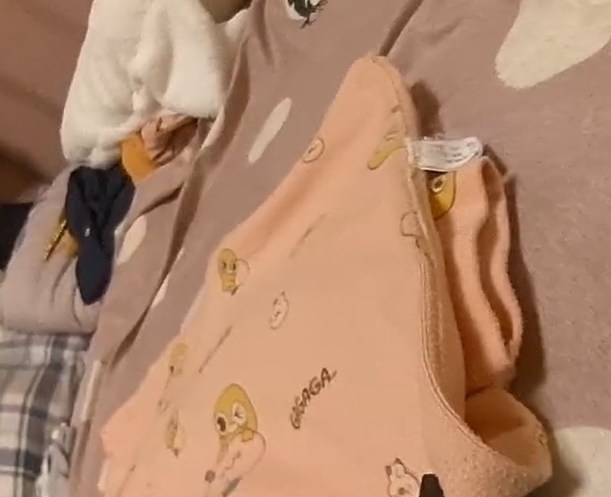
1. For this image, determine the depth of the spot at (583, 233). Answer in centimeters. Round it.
12
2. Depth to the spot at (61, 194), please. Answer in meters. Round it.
1.11
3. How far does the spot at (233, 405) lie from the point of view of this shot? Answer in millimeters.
215
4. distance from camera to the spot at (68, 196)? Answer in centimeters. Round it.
84
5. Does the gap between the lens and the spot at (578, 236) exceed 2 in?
Yes
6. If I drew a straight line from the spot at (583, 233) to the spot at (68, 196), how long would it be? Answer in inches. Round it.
33
